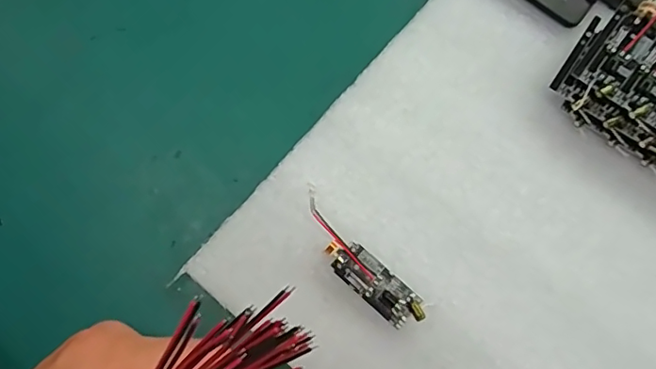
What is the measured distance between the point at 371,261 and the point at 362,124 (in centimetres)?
6.2

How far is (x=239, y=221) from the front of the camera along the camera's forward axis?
0.735 feet

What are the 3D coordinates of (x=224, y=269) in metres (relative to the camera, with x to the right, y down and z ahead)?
(-0.042, 0.035, 0.217)

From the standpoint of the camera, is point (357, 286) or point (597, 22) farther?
point (597, 22)

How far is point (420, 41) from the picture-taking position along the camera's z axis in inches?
9.75

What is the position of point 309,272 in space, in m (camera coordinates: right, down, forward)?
(-0.007, 0.036, 0.216)

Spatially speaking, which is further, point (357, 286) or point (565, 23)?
point (565, 23)

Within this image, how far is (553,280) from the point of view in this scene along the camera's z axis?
0.216 metres

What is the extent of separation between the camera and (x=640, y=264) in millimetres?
218

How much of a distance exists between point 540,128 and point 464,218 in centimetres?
5.5

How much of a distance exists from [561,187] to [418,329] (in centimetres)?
8.7

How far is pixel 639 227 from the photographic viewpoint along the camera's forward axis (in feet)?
0.729

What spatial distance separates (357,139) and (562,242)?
0.314 feet

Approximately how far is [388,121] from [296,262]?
7.4 centimetres

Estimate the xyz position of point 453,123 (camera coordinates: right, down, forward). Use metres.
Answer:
(0.056, -0.027, 0.235)

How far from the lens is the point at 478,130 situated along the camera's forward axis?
9.23 inches

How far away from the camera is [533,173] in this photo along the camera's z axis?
0.228 metres

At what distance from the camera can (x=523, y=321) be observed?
0.212 metres

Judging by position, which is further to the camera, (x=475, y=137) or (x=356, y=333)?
(x=475, y=137)

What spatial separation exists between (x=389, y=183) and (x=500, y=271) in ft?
0.190

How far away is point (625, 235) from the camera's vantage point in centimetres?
22.1
